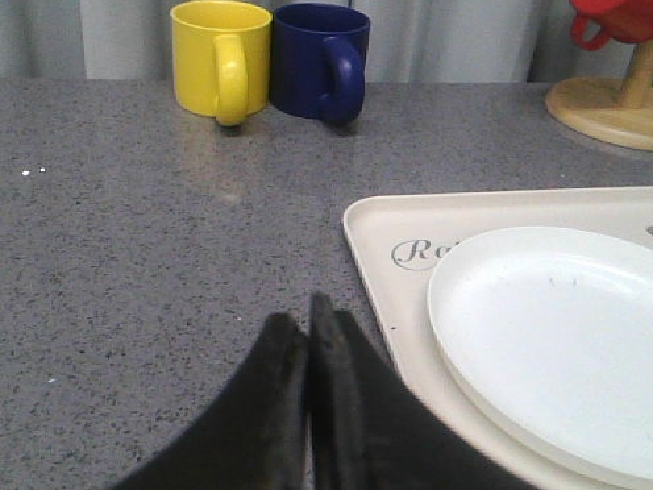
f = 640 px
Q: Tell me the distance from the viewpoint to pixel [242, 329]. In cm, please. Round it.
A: 35cm
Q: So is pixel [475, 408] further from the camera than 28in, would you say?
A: No
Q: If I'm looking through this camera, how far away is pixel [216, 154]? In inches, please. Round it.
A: 20in
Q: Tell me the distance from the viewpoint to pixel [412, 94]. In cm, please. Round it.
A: 65cm
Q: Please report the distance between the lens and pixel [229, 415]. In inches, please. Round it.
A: 3in
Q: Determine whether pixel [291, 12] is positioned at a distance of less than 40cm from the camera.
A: No
